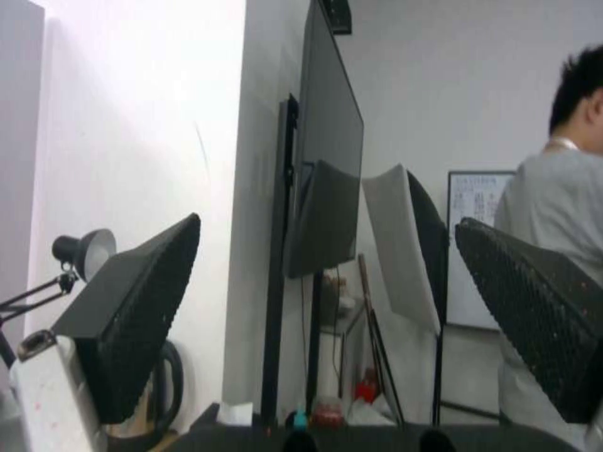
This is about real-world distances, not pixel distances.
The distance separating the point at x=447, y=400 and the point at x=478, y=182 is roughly 1.36 metres.
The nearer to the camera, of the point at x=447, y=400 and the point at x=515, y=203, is the point at x=515, y=203.
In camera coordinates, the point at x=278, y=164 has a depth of 0.97 metres.
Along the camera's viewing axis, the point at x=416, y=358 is 2.70 metres out.
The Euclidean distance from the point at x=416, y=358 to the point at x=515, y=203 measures 2.01 metres.
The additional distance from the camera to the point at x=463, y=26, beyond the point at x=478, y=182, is 0.42 metres.
